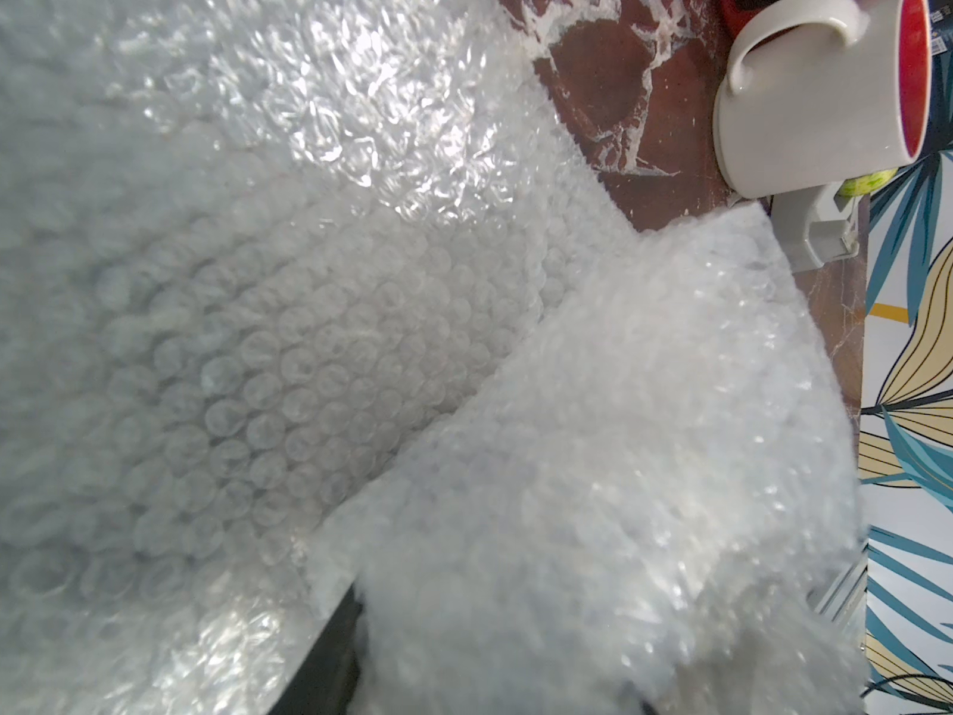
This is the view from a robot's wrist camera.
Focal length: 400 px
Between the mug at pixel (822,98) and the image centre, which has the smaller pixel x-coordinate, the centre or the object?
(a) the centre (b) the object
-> (a) the centre
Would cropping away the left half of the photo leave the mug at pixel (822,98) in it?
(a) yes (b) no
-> (a) yes
